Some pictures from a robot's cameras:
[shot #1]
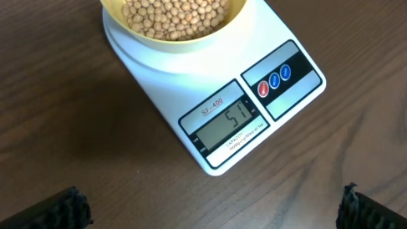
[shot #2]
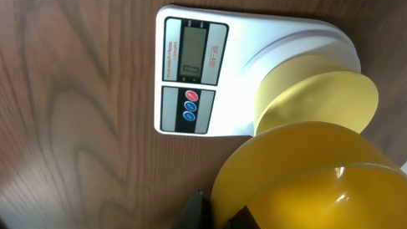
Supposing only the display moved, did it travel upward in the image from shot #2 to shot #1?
no
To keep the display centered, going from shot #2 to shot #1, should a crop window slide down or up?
down
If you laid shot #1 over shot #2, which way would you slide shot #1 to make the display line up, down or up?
up
